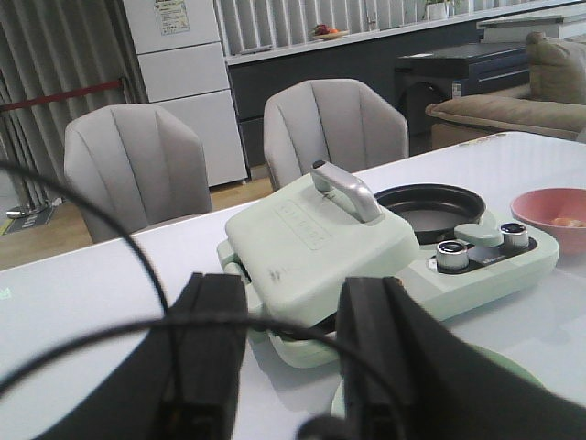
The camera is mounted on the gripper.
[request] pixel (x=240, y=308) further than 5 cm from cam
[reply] Yes
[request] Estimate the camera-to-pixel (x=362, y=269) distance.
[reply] 42.2 cm
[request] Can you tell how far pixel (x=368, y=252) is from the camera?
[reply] 42.9 cm
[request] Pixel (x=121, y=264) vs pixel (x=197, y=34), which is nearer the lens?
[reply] Pixel (x=121, y=264)
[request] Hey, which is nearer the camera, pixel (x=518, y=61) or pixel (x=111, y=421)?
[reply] Pixel (x=111, y=421)
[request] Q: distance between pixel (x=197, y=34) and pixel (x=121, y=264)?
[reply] 260.3 cm
